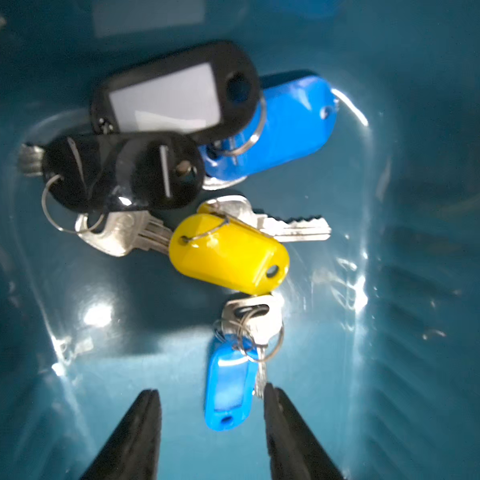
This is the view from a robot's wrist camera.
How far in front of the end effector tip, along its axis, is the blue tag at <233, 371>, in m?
0.018 m
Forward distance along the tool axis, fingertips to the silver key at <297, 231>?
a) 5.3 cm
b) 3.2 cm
b
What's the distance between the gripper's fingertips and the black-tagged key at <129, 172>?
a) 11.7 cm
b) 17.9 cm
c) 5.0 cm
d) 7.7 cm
d
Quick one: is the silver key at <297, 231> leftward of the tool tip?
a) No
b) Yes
a
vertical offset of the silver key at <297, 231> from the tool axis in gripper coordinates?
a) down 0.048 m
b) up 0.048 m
b
